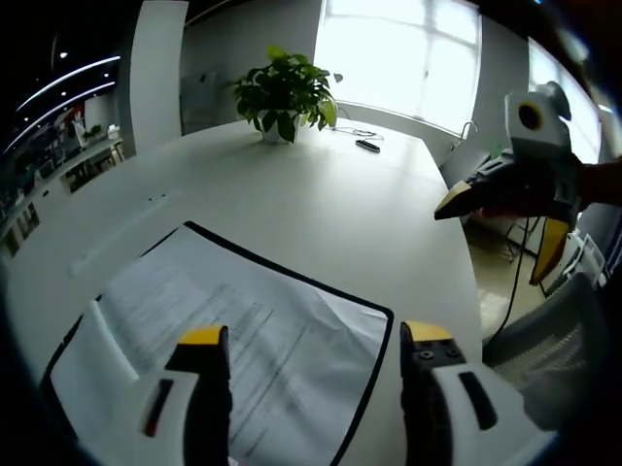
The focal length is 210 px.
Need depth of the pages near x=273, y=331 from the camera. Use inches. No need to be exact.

6 in, roughly.

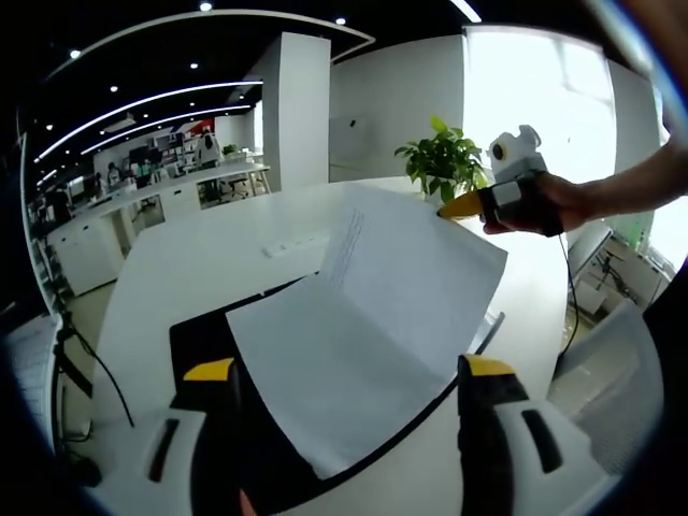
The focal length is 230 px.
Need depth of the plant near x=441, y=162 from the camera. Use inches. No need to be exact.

30 in, roughly.

